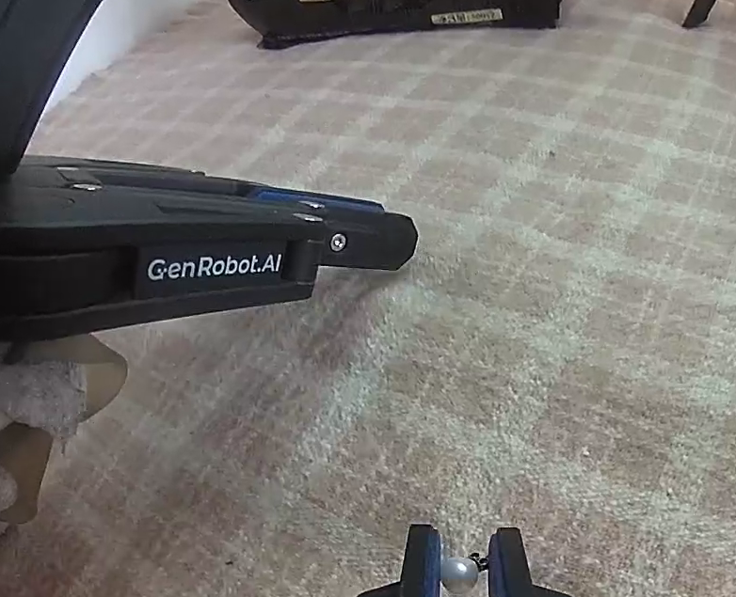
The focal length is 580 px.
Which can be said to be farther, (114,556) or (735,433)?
(114,556)

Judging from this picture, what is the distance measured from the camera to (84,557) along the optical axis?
157 mm

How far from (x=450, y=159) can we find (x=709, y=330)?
0.433ft

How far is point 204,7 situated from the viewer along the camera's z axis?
1.880 feet

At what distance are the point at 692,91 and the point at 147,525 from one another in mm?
302

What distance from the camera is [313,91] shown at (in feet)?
1.074

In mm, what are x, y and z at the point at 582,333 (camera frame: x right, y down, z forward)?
(63, 9, 163)

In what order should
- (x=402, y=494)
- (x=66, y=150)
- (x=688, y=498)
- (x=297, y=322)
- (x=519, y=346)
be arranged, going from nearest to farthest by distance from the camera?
(x=688, y=498), (x=402, y=494), (x=519, y=346), (x=297, y=322), (x=66, y=150)

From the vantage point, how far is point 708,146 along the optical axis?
213 mm

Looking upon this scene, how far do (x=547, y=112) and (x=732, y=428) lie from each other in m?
0.176

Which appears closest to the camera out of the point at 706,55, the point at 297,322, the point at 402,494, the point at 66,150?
the point at 402,494

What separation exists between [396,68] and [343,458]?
0.820 feet

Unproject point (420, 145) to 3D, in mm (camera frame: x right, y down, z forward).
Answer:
(22, -70, 257)

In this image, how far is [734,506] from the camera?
0.114 meters

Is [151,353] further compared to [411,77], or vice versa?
[411,77]

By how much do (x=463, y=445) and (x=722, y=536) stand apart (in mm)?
72

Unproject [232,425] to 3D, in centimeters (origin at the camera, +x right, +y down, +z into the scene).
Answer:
(-4.3, 3.8, 17.4)

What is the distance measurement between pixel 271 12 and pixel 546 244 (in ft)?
1.029

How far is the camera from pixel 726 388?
136 mm

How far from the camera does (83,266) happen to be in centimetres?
8.5

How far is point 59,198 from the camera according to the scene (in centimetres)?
9.2

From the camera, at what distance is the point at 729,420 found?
0.130m

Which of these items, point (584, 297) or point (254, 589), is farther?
point (584, 297)
